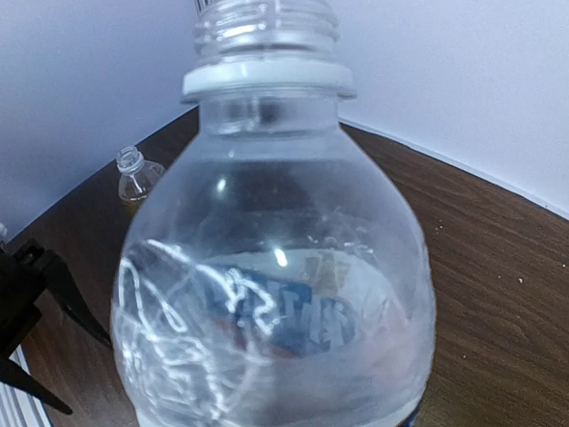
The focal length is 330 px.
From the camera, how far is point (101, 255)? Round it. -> Point (101, 255) sits about 47 centimetres away.
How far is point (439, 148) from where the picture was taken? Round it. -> 54 centimetres from the camera.
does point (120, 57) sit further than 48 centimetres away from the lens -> yes
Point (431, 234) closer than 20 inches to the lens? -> yes
